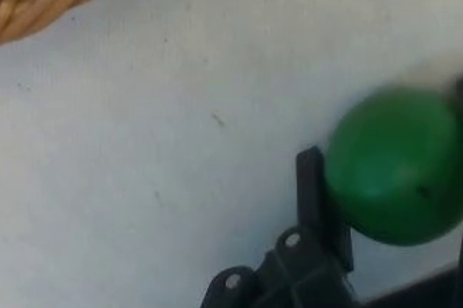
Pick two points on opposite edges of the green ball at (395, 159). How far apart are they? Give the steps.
Actual size ~ 4.5 cm
Opposite edges: (385, 89), (409, 246)
Size in pixels = sqrt((409 - 385)**2 + (246 - 89)**2) = 159 px
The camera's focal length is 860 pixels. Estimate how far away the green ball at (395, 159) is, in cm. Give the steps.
Distance from the camera = focal length * actual size / size in pixels = 860 * 4.5 / 159 = 24.3 cm
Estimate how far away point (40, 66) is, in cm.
25.1
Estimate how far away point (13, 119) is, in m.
0.26
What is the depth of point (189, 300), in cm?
31.2
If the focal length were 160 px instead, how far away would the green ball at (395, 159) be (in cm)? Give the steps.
Distance from the camera = focal length * actual size / size in pixels = 160 * 4.5 / 159 = 4.5 cm
